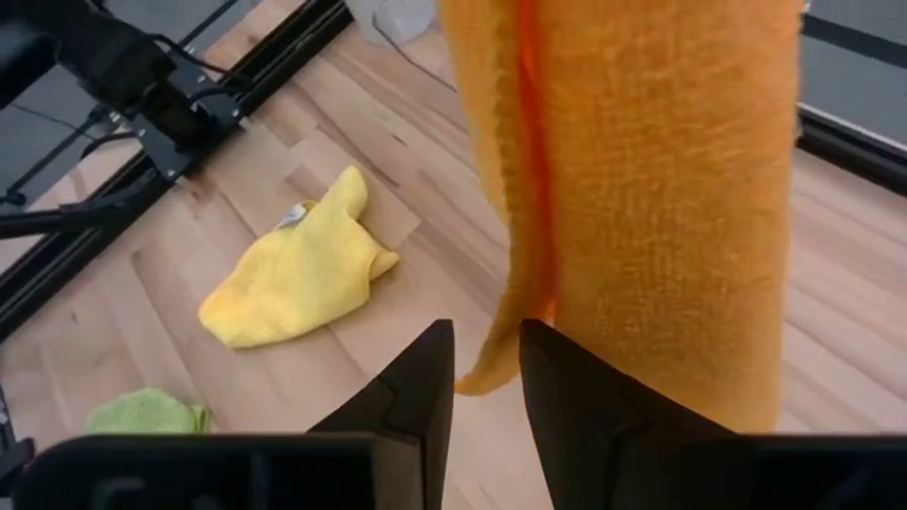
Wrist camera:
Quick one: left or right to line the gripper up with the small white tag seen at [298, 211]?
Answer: Left
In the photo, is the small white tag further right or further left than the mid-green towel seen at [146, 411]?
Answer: Right
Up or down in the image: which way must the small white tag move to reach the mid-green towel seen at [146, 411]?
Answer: Down
